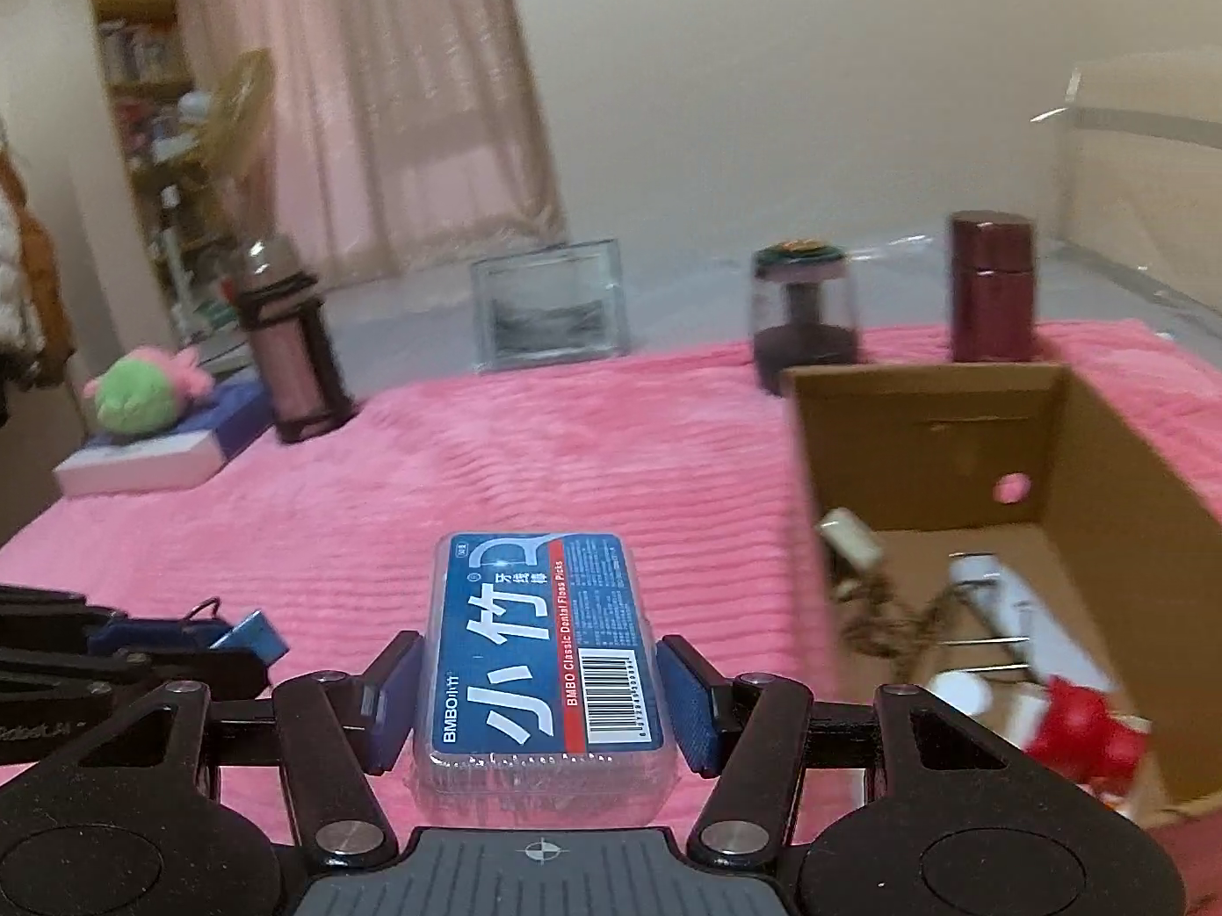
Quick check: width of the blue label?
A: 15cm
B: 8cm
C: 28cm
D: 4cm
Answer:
D: 4cm
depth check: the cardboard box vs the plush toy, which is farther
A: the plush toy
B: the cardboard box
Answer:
A: the plush toy
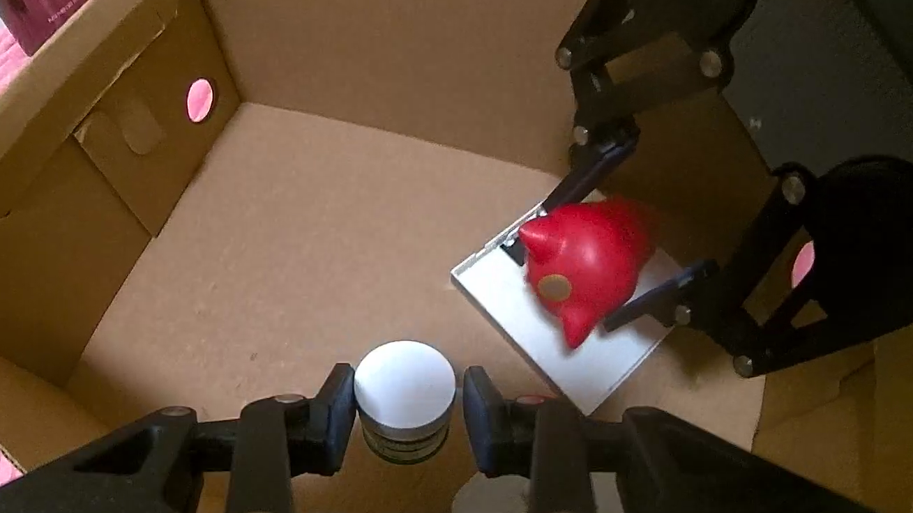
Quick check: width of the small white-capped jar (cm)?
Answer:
3cm
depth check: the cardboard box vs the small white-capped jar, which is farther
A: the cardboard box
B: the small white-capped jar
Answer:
A: the cardboard box
